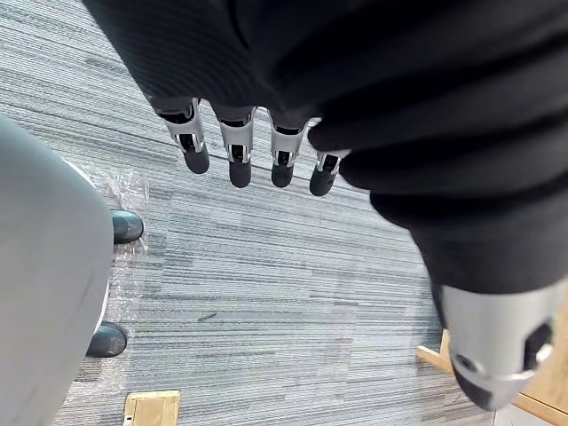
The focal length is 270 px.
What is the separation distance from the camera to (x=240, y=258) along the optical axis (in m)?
0.63

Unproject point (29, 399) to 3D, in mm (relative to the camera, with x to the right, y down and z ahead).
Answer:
(-137, 93, 138)

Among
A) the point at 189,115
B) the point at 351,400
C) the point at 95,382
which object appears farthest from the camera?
the point at 351,400

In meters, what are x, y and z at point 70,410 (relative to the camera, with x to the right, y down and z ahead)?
(-0.421, 0.361, 0.509)

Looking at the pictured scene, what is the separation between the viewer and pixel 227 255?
24.23 inches

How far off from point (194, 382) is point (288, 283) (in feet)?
0.98

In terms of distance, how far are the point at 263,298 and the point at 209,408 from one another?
0.874ft

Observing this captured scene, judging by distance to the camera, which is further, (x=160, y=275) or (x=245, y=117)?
(x=160, y=275)

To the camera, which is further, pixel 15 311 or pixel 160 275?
pixel 160 275

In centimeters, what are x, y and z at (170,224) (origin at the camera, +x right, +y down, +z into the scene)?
(-25.2, 0.8, 56.4)

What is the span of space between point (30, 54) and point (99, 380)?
2.024ft

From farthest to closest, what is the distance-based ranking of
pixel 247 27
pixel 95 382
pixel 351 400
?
pixel 351 400 → pixel 95 382 → pixel 247 27

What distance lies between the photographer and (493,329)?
0.07 m

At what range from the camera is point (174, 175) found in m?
0.57

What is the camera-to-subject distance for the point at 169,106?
97mm

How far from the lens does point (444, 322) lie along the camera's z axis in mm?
80

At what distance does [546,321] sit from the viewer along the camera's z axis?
6.4 cm

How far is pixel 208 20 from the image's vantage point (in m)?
0.06

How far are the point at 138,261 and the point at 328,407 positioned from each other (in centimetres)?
63.3

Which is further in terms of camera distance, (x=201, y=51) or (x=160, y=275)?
(x=160, y=275)

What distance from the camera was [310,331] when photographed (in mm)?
714

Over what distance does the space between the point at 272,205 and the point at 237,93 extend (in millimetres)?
576

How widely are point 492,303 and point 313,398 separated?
806 mm
